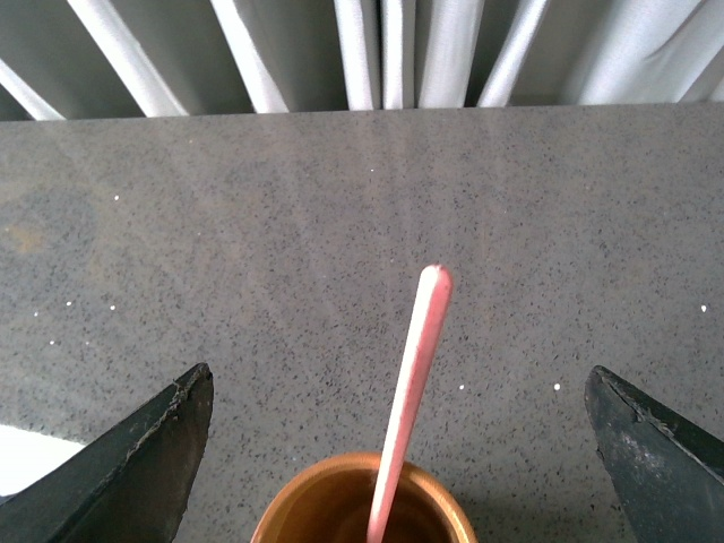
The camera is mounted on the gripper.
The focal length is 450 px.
| distance camera to the spot at pixel 476,356 | 30.9 cm |
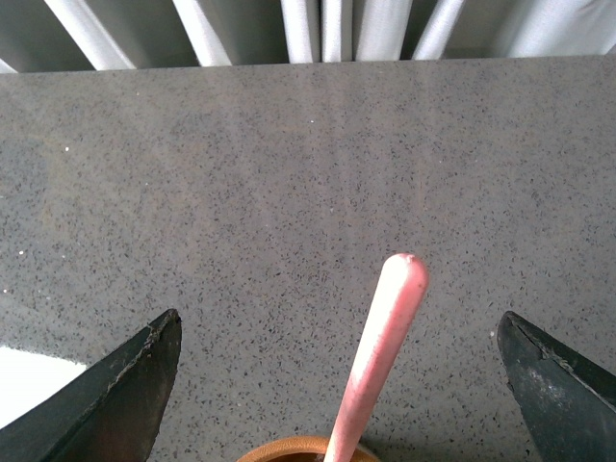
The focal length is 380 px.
| distance camera to the spot at pixel 156,125 | 38.1 cm |
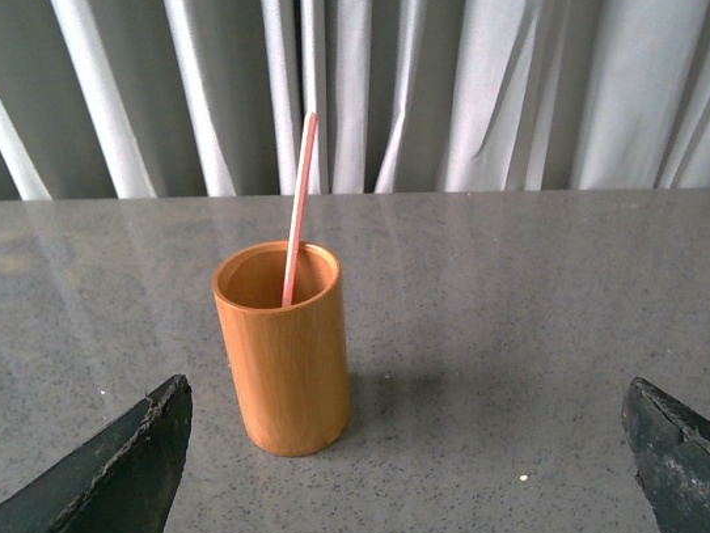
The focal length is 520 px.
| distance camera to the spot at pixel 16,267 | 58.8 cm |
